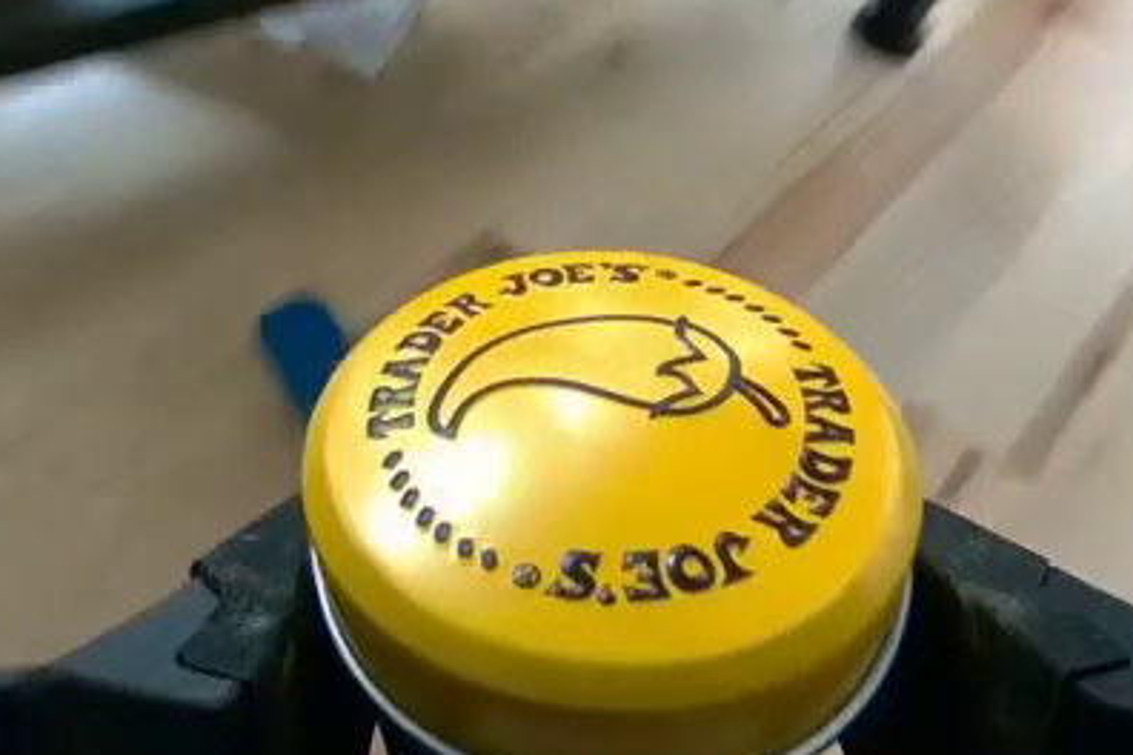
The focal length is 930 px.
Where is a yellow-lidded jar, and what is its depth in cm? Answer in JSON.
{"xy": [610, 499], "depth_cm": 6.9}
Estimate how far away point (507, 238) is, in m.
0.293
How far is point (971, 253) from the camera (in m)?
0.322
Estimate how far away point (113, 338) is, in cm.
25.4
